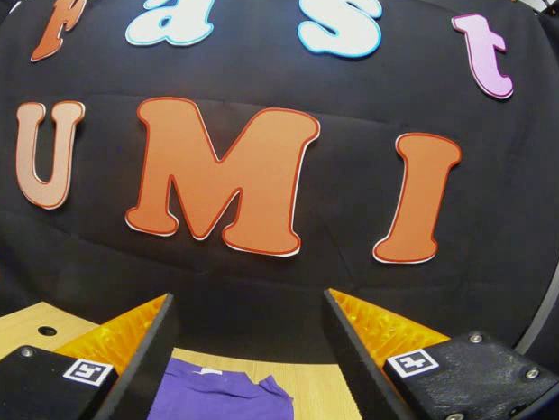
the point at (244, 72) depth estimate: 48 cm.
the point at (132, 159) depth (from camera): 50 cm.
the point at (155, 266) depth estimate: 57 cm.
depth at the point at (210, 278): 58 cm.
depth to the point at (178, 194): 52 cm.
